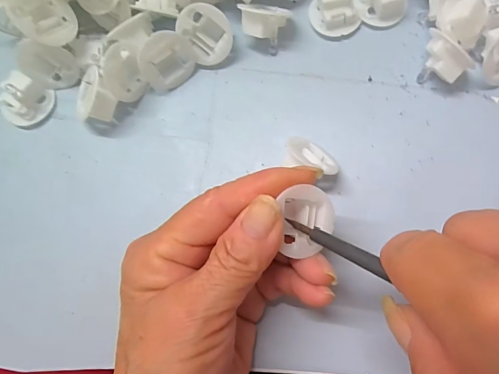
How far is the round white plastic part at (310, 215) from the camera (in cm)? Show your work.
Edge pixels: (303, 184), (303, 259)
Actual span ≈ 3.4 cm
Span in pixels = 259 - 184 = 75 px
Focal length ≈ 390 px
Depth = focal length × actual span / span in pixels = 390 × 3.4 / 75 = 17.7 cm
